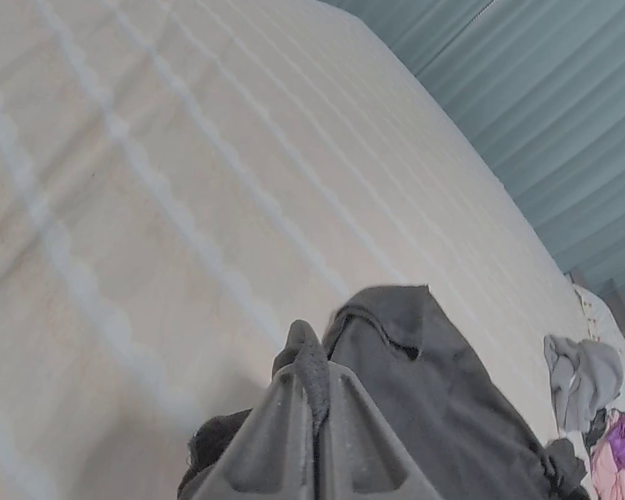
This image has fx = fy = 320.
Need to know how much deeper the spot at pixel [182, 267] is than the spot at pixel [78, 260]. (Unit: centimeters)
Approx. 4.0 centimeters.
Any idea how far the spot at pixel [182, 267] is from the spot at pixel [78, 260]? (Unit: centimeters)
Approx. 6.1 centimeters.
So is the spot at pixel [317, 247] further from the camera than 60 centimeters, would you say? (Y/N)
N.
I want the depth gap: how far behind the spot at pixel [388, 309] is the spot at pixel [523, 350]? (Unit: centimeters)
Approx. 19.2 centimeters.
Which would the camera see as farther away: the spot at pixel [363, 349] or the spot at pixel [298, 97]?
The spot at pixel [298, 97].
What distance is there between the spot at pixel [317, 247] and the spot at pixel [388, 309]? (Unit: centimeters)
Approx. 8.0 centimeters.
